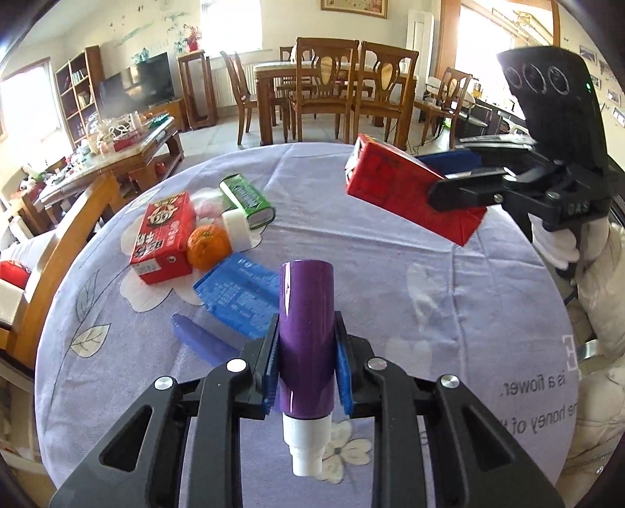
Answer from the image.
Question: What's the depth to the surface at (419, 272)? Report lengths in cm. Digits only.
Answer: 16.7

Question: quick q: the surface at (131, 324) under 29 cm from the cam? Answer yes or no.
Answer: yes

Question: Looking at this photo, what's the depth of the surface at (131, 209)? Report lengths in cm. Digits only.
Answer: 23.2

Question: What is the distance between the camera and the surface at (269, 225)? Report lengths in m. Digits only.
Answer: 0.205

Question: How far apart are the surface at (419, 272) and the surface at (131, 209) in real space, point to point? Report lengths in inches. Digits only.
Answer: 12.4

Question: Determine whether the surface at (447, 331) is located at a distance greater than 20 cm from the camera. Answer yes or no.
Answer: no

